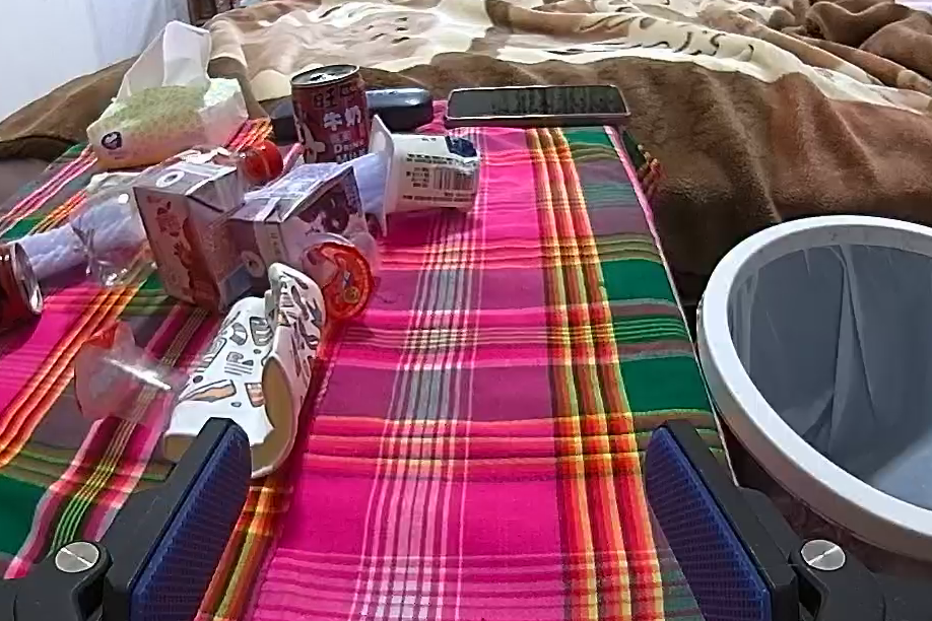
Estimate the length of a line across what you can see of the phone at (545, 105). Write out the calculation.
True size: about 15.6 cm
Opposite edges: (446, 107), (625, 104)
Size in the image = sqrt((625 - 446)^2 + (107 - 104)^2) = 179 px
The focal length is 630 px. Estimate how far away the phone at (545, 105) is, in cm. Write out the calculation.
Depth = focal length * true size / size in the image = 630 * 15.6 / 179 = 54.9 cm
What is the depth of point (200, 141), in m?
0.518
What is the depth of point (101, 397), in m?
0.229
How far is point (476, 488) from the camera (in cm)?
20.6
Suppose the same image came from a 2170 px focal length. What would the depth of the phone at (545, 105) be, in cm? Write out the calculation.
Depth = focal length * true size / size in the image = 2170 * 15.6 / 179 = 189.1 cm
